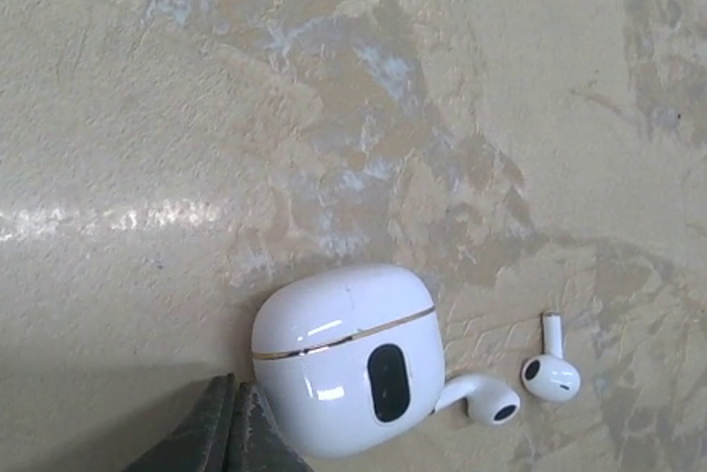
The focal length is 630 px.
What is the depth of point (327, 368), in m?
0.14
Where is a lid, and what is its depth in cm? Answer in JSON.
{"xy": [335, 306], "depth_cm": 14.5}
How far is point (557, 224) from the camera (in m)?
0.23
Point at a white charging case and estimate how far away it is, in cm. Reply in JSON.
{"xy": [346, 340], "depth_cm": 14.4}
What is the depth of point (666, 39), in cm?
27.9
